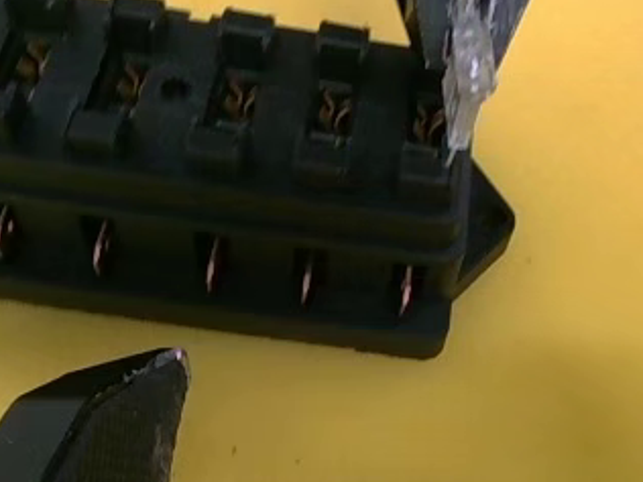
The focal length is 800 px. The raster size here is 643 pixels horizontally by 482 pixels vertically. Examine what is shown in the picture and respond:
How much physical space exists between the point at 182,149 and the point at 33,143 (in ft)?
0.068

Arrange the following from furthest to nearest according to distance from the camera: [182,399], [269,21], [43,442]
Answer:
[269,21], [182,399], [43,442]

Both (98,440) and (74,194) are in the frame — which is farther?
(74,194)

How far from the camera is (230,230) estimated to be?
11.7cm

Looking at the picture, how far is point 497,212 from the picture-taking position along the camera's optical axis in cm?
13.8

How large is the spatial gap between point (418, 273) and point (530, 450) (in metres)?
0.032

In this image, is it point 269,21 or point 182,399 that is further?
point 269,21

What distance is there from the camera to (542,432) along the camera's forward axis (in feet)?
0.398

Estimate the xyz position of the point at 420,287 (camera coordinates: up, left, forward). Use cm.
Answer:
(-0.7, -1.5, 12.3)

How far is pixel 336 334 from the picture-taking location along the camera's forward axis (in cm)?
12.5

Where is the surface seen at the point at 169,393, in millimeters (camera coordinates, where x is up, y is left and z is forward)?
(-18, 18, 94)

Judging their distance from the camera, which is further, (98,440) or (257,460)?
(257,460)

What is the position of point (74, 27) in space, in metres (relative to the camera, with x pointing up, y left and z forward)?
(0.033, 0.038, 0.129)

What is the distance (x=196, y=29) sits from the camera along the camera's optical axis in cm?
13.0

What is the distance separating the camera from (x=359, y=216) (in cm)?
11.3

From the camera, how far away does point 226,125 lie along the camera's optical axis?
0.123 metres

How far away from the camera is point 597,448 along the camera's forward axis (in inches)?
4.69

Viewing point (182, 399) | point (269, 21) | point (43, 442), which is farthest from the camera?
point (269, 21)

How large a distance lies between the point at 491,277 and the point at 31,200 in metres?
0.074

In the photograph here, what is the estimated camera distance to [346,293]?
12.5 centimetres

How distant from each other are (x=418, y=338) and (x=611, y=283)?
40 mm
